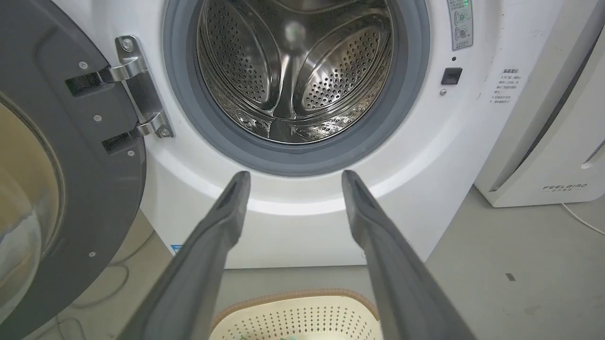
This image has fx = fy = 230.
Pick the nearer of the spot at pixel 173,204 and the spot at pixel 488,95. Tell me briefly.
The spot at pixel 488,95, by the look of it.
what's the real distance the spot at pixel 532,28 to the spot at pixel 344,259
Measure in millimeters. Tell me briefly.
517 mm or so.
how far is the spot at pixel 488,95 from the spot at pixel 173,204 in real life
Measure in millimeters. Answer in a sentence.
I get 527 mm.
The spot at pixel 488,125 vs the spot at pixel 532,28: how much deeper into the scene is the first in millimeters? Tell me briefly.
About 79 mm further away.
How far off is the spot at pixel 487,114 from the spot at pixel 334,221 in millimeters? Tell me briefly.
approx 303 mm
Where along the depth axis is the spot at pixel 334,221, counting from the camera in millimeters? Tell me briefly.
Around 457 mm.
